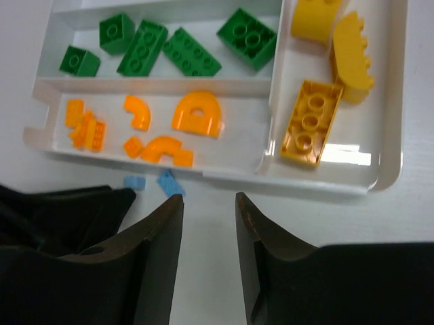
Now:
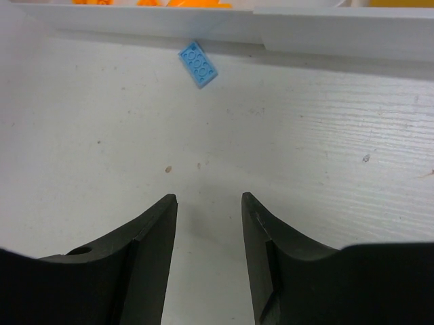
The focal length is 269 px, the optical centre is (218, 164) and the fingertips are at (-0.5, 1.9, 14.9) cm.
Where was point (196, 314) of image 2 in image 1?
out of view
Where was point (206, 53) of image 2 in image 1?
[176, 180]
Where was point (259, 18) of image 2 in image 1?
[206, 177]
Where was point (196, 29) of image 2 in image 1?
[168, 167]
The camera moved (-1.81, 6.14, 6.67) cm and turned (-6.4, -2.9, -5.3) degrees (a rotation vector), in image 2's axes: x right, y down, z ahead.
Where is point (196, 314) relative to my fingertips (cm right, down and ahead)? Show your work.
In image 1: out of view, so can't triangulate
Depth: about 18.3 cm
Right of the camera = (x - centre x) * depth / focal length = (196 - 218) * 18.3 / 269 = -1.5 cm
Down from the camera = (y - centre y) * depth / focal length = (314 - 164) * 18.3 / 269 = 10.2 cm
From the fingertips = (right, down, depth) - fingertips = (-1.5, 10.2, 18.3) - (-0.5, 1.9, 14.9) = (-1.0, 8.3, 3.4) cm
Between the fingers? no
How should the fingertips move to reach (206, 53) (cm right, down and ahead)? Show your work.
In image 1: (176, 180)
Lens distortion: small
With the camera's turn undone = (176, 180) rotated by (6.4, 2.9, 5.3) degrees = (190, 147)
Parallax in y = 147 - 53 = 94 px
Pixels from centre = 147 - 164 = -17 px
Depth = (focal length * move down - pixels from centre * move ahead) / parallax = (269 * 6.14 - (-17) * 6.67) / 94 = (1651.66 - (-113.39)) / 94 = 1765.05 / 94 = 18.8 cm
Right of the camera = (x - centre x) * depth / focal length = (206 - 218) * 18.8 / 269 = -0.8 cm
Down from the camera = (y - centre y) * depth / focal length = (53 - 164) * 18.8 / 269 = -7.8 cm
From the fingertips = (right, down, depth) - fingertips = (-0.8, -7.8, 18.8) - (-0.5, 1.9, 14.9) = (-0.3, -9.7, 3.9) cm
Between the fingers? no
